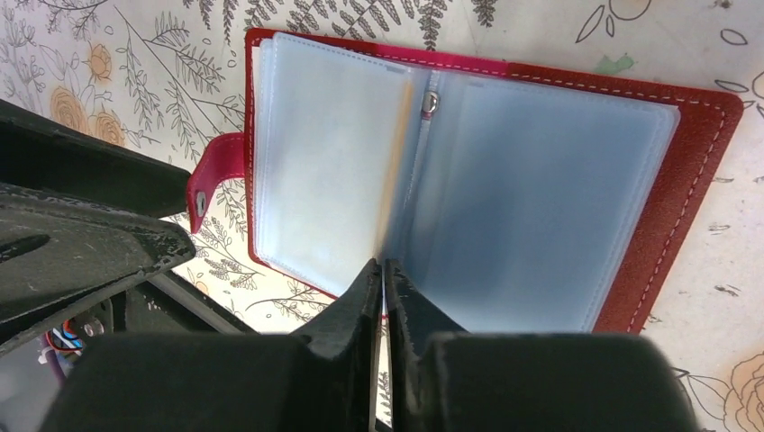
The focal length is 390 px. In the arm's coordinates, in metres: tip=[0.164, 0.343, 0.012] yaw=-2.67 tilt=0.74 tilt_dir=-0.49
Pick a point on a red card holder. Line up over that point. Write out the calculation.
Red card holder: at (709, 108)
Going straight down, the gripper lands at: (392, 261)
Offset right in the image ≈ 0.091 m
Offset up in the image ≈ 0.059 m
Image right, in the arm's axes = (cos(yaw), sin(yaw)) = (cos(-2.67), sin(-2.67)) = (-0.891, -0.454)
Image up, in the arm's axes = (-sin(yaw), cos(yaw)) = (0.454, -0.891)
Move = offset right · image right + offset up · image up = 0.091 · (-0.891, -0.454) + 0.059 · (0.454, -0.891) = (-0.054, -0.094) m
New position = tip + move = (0.164, 0.343) + (-0.054, -0.094) = (0.110, 0.249) m
Distance to move = √((-0.054)² + (-0.094)²) = 0.108 m
Lined up already (within 0.02 m)? 0.108 ≥ 0.02, so no
